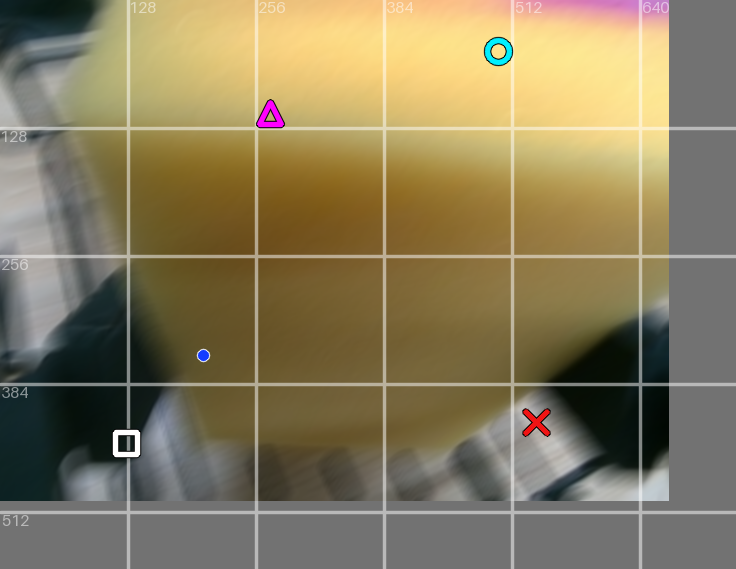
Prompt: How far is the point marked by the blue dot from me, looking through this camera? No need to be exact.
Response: Around 7 cm

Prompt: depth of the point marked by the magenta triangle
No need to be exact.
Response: Around 4 cm

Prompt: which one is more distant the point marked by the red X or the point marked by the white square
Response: The point marked by the red X

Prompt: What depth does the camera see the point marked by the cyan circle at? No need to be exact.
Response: Around 4 cm

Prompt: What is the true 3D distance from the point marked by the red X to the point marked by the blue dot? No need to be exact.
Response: Around 15 cm

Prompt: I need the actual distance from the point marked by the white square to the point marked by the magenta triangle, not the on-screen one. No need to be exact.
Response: Around 6 cm

